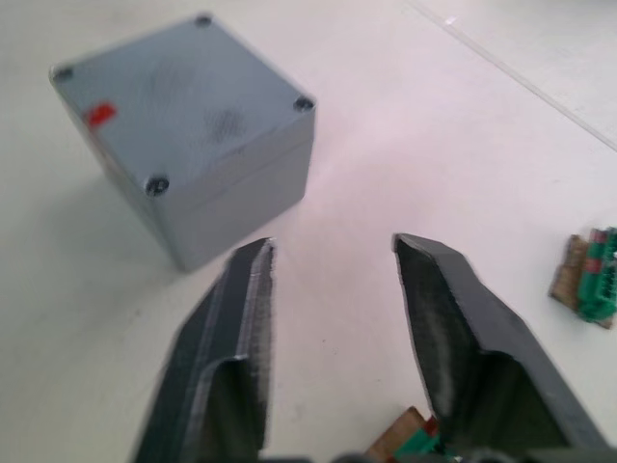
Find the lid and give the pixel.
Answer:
(184, 87)

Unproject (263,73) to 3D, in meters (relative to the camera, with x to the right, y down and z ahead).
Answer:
(-0.017, -0.061, 0.146)

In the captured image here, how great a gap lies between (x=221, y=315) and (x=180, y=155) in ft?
0.240

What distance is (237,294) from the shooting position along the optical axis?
0.071 m

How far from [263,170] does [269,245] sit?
0.177 feet

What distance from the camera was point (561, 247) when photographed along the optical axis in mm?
180

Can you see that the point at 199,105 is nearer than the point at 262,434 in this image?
No

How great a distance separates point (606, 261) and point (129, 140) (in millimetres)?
202

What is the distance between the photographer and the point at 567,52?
0.860 ft

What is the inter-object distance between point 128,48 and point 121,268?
9.0 centimetres

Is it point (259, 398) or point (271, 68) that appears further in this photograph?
point (271, 68)

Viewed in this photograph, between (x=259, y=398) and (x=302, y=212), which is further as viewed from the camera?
(x=302, y=212)

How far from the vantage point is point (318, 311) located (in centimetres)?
15.3

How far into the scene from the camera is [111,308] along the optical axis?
0.497ft

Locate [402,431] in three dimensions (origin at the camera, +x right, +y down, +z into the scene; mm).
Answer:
(32, 69, 128)

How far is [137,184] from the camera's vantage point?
0.382 ft

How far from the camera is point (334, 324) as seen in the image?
14.9 centimetres

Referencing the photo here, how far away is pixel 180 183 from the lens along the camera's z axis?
0.384 feet
